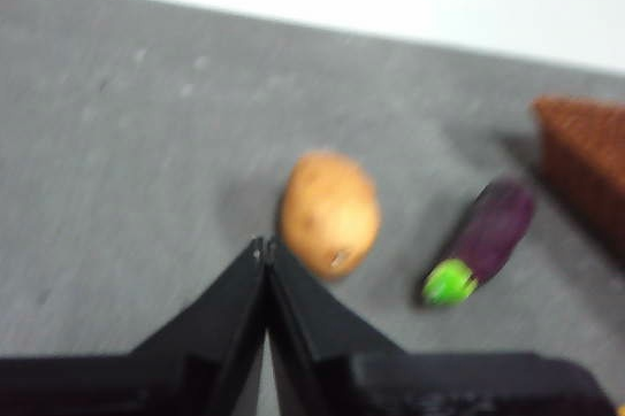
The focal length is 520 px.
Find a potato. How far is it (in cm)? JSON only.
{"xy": [329, 216], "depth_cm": 31.4}
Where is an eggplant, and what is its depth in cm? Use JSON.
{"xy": [498, 220], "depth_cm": 36.8}
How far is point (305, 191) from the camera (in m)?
0.331
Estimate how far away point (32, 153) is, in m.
0.371
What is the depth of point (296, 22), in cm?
75.9
